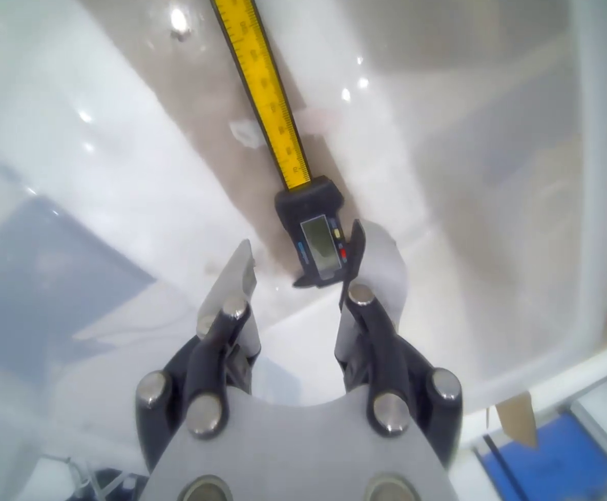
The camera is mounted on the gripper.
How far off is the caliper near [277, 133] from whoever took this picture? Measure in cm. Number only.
11
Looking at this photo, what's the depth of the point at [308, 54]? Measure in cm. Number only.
10
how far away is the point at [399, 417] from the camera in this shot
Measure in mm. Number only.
55
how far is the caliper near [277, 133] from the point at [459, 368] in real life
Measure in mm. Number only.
339
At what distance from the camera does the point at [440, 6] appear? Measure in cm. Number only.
10
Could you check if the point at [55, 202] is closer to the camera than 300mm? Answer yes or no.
yes
